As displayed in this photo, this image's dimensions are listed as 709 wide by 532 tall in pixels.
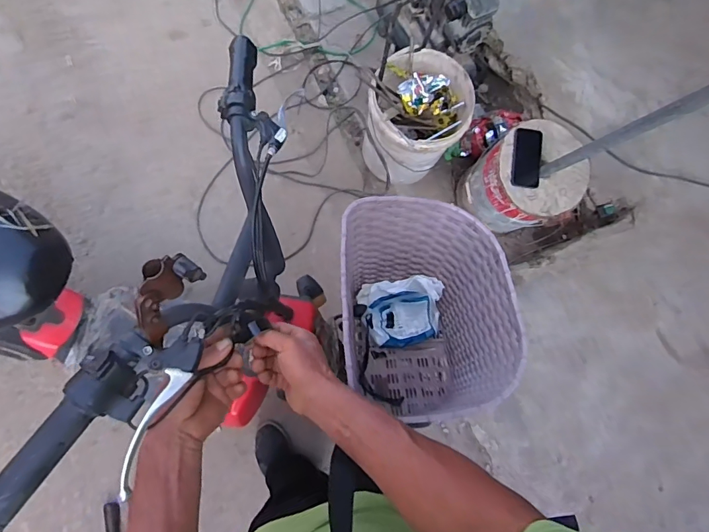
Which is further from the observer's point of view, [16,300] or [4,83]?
[4,83]

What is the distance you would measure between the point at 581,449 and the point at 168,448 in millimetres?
1323

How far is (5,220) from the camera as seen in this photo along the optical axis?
0.801 meters

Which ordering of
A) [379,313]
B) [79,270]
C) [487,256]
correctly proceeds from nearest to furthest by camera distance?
[487,256] < [379,313] < [79,270]

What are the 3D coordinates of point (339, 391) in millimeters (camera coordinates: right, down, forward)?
(-17, 141, 509)

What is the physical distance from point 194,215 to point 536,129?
3.534 ft

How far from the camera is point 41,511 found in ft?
4.060

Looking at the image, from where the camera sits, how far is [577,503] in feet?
4.672

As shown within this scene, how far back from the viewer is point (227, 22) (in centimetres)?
169.1

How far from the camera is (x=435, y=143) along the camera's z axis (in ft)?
4.085

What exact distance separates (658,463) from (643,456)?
0.049 metres

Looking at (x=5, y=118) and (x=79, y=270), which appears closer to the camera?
(x=79, y=270)

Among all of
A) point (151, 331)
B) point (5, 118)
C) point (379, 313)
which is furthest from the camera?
point (5, 118)

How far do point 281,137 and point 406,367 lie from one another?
49.8 centimetres

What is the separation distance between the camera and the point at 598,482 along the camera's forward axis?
4.611 feet

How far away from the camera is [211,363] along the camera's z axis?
0.504 meters

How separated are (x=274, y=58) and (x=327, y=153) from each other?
42.6cm

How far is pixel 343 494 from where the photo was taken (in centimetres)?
47.1

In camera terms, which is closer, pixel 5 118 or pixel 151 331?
pixel 151 331

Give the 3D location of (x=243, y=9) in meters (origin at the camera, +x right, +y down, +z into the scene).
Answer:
(-0.425, -0.975, 1.705)

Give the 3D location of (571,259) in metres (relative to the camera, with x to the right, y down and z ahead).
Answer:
(0.680, -0.022, 1.452)

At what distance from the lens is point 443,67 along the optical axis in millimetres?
1346

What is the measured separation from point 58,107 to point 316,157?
0.915 meters
